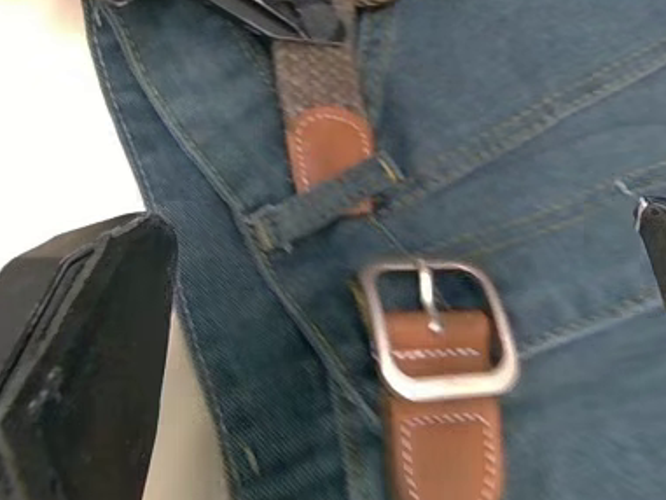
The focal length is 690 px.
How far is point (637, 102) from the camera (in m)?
0.235
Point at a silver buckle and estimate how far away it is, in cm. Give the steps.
Location: (497, 381)
Edge pixels: (426, 260), (456, 399)
Apparent span = sqrt((456 - 426)**2 + (399 - 260)**2) = 142 px
Actual span ~ 4.1 cm
Distance = focal length * actual span / apparent span = 690 * 4.1 / 142 = 19.9 cm
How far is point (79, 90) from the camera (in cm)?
27.1
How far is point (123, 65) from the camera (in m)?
0.252
